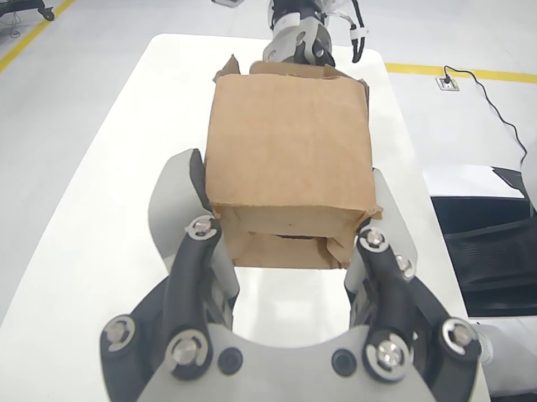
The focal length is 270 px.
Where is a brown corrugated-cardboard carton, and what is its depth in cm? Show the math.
Location: (289, 147)
Endpoints: (205, 161), (371, 166)
Apparent span = √((371 − 205)² + (166 − 161)²) = 166 px
True span ≈ 6.7 cm
Distance = focal length × true span / apparent span = 270 × 6.7 / 166 = 10.9 cm
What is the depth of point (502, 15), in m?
2.203
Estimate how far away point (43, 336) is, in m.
0.291
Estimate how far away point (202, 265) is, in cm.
7.9
